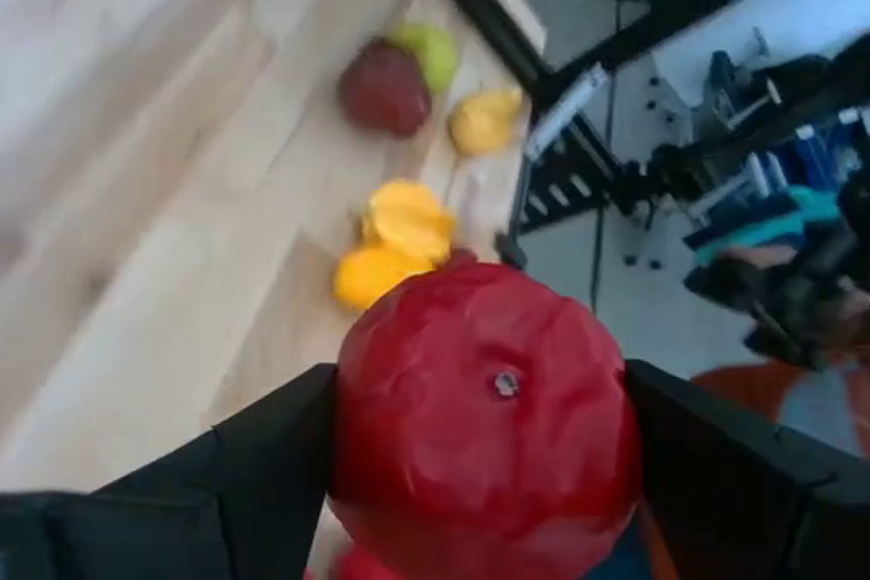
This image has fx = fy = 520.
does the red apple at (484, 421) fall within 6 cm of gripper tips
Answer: Yes
